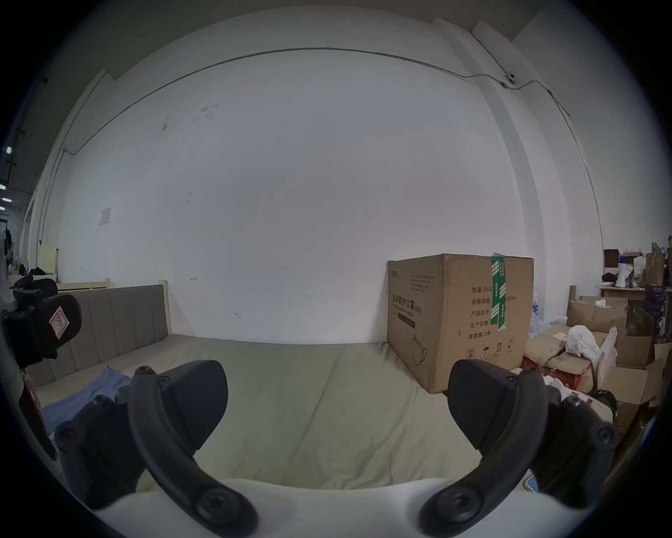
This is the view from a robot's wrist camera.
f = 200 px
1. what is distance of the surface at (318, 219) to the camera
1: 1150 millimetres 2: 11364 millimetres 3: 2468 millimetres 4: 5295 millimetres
1
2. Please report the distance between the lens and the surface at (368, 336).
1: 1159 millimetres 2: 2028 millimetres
1
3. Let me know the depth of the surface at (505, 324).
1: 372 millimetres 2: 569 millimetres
2
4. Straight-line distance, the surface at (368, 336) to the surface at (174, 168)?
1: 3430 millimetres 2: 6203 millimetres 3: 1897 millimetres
3
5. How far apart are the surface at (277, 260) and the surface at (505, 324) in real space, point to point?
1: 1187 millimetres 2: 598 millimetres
1
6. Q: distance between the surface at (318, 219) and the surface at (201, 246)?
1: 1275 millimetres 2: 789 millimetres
2
